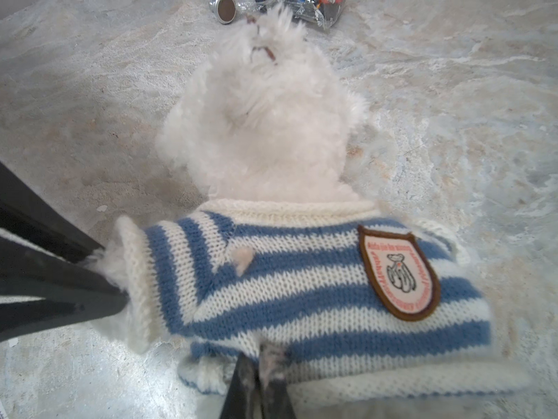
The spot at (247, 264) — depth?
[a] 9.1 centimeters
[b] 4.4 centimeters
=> a
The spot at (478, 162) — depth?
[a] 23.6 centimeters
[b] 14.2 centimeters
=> a
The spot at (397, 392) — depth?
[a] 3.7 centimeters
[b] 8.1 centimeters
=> b
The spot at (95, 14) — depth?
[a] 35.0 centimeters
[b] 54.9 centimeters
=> a
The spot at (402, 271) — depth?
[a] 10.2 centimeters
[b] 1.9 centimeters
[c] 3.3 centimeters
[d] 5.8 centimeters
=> a
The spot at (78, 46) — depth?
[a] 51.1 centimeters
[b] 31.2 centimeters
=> b
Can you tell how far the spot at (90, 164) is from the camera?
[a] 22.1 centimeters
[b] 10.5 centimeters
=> a
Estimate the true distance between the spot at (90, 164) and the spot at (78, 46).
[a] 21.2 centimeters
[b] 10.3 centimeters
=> a
